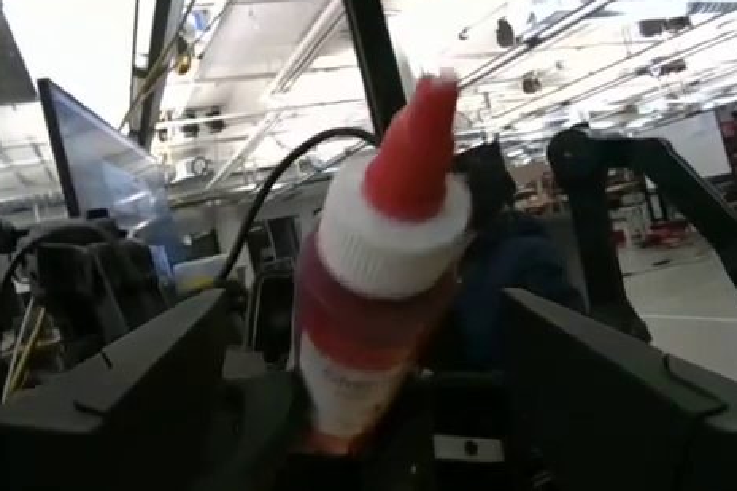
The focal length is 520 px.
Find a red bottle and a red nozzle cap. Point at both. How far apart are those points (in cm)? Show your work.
Red bottle: at (375, 275), depth ≈ 9.1 cm
Red nozzle cap: at (412, 164), depth ≈ 8.3 cm
Difference across the image ≈ 1.9 cm
Depth difference = 9.1 − 8.3 = 0.8 cm
Straight-line distance = √(difference across the image² + depth difference²) = √(1.9² + 0.8²) = 2.1 cm
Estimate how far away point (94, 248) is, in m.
0.383
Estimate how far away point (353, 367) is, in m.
0.108
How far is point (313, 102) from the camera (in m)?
4.780
